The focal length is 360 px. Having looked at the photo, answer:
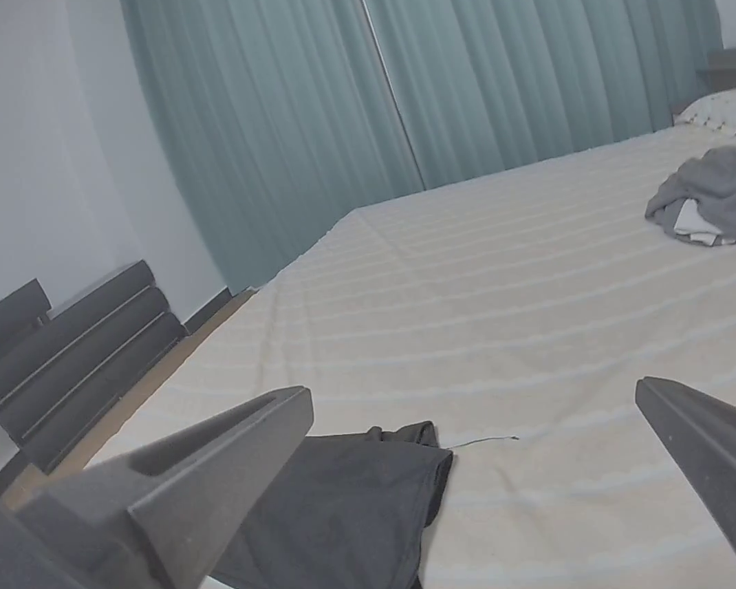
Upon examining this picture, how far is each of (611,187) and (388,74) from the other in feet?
4.033

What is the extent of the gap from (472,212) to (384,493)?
859 mm

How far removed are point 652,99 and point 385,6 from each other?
1395 millimetres

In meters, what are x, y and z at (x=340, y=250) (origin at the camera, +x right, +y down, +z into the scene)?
(-0.094, -0.144, 1.201)

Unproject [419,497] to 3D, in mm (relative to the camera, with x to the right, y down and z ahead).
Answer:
(43, 205, 347)

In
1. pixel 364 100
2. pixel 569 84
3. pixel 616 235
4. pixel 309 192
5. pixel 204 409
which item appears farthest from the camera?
pixel 309 192

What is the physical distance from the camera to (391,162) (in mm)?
1744

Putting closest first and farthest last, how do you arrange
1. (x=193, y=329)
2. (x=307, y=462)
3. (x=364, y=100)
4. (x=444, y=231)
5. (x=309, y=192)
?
1. (x=307, y=462)
2. (x=444, y=231)
3. (x=364, y=100)
4. (x=309, y=192)
5. (x=193, y=329)

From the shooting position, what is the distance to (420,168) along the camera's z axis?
67.29 inches

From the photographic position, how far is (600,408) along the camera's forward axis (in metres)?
0.336

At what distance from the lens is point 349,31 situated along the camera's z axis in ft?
4.800

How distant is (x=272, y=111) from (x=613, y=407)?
2037mm

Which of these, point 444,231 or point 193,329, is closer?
point 444,231

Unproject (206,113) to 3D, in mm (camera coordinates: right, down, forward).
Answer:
(-1047, -1030, 1989)

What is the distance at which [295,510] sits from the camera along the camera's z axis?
390 millimetres

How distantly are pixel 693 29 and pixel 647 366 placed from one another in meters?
1.817

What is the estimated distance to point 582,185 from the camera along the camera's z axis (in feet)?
2.811

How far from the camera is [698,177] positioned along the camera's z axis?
0.434 metres

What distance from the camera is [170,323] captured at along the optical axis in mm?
2233

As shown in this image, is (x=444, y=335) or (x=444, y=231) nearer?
(x=444, y=335)

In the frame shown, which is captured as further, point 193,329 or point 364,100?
point 193,329

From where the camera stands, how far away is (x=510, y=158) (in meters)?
1.524

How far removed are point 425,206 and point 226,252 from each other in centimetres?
170.9
